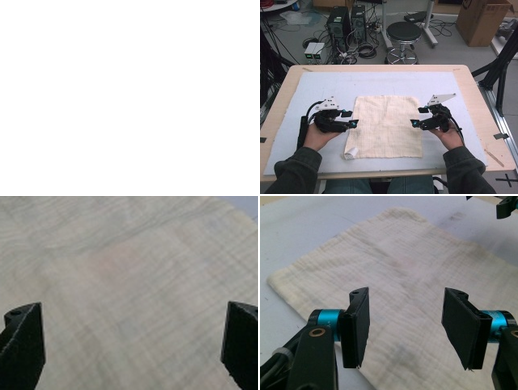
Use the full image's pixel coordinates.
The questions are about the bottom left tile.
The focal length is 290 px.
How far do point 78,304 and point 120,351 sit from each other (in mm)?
49

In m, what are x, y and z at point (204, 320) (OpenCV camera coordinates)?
(0.050, 0.019, 0.196)

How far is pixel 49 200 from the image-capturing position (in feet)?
0.940

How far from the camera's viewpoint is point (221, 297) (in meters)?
0.208

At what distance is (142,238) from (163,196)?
0.061 m

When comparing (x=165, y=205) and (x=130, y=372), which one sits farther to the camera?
(x=165, y=205)

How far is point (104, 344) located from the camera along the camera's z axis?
0.187 metres

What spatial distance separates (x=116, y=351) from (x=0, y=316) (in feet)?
0.297

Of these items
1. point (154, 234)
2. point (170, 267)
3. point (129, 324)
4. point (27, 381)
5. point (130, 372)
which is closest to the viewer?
point (27, 381)

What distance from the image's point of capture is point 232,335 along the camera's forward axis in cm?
10.6

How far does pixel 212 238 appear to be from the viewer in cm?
24.4

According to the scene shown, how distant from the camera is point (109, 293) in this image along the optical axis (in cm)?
21.3

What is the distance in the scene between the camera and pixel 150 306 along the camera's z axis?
20.5cm

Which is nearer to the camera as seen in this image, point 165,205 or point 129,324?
point 129,324

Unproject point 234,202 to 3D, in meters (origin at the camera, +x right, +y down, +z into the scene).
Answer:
(0.095, -0.081, 0.272)

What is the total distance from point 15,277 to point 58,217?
0.251 ft

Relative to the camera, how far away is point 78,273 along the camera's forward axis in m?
0.226
